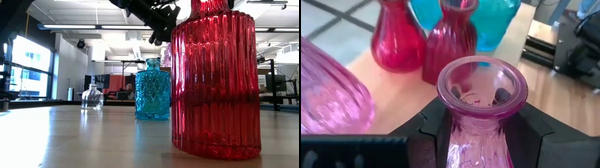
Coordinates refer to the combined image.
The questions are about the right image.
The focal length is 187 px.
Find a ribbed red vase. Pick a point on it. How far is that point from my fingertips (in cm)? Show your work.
Where the fingertips would meet: pixel (478, 98), depth ≈ 11.0 cm
Ribbed red vase: pixel (451, 36), depth ≈ 17.6 cm
Ahead = object depth - fingertip depth = 17.6 - 11.0 = 6.6 cm
Right of the fingertips ≈ -2.0 cm
Down from the fingertips ≈ -4.7 cm
Straight-line distance = √(ahead² + right² + down²) = √(6.6² + (-2.0)² + (-4.7)²) = 8.3 cm
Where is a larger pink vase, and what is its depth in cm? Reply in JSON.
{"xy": [316, 93], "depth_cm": 13.0}
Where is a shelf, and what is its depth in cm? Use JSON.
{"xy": [406, 90], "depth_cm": 22.0}
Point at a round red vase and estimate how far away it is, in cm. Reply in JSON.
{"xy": [394, 26], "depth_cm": 19.2}
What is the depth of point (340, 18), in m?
1.76
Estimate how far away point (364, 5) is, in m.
1.94
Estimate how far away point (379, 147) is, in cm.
3.5
